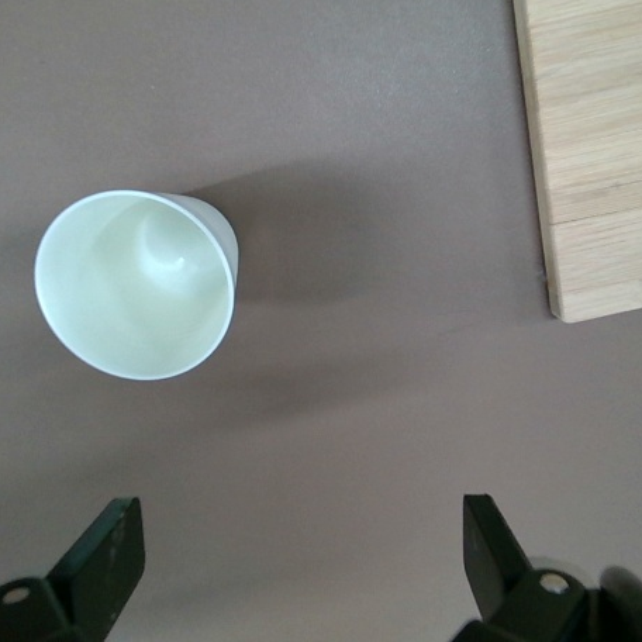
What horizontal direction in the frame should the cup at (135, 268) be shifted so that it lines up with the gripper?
right

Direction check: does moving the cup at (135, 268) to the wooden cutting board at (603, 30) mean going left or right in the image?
right

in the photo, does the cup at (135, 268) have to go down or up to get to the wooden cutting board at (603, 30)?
up

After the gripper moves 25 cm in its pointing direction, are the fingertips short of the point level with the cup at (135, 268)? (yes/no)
no

